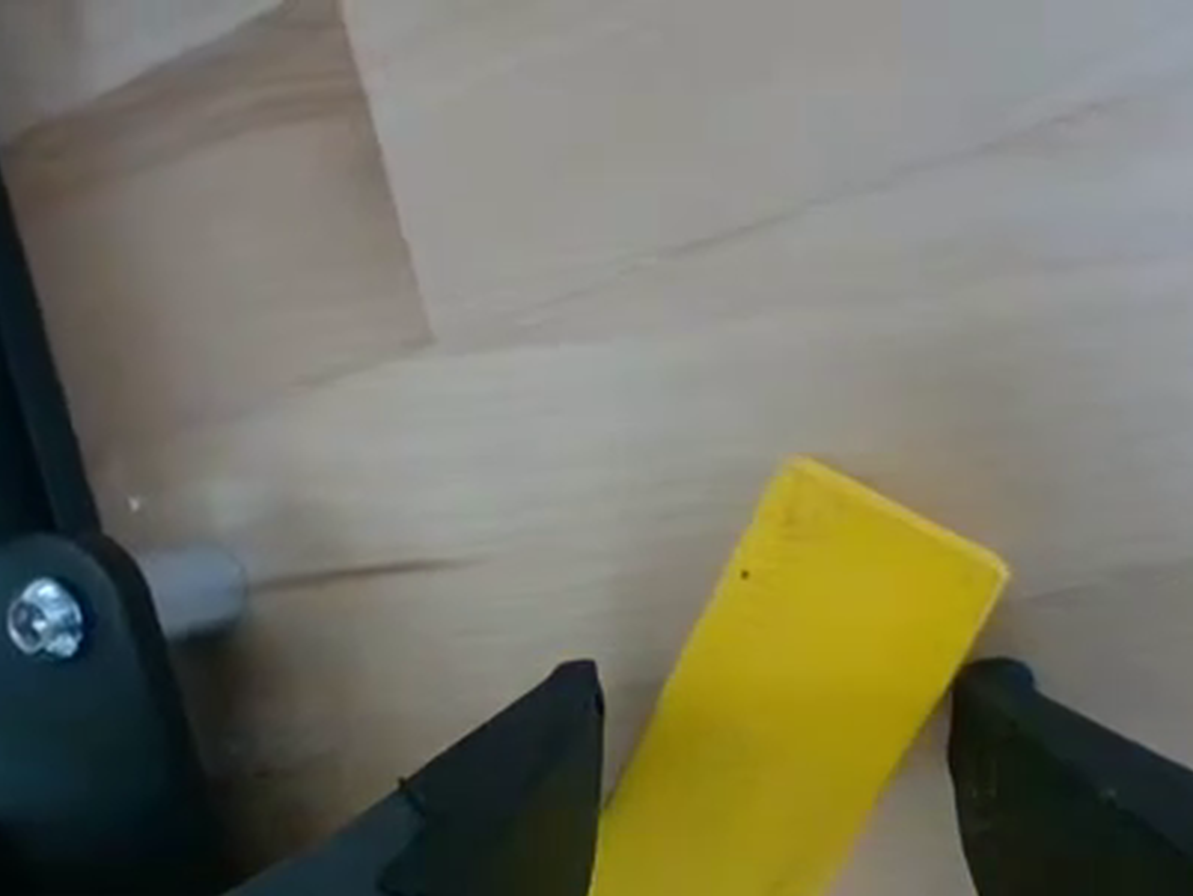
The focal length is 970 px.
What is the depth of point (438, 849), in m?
0.064
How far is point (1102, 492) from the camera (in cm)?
9.0
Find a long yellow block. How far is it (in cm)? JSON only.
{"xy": [858, 593], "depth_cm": 9.2}
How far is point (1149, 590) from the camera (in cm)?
9.0
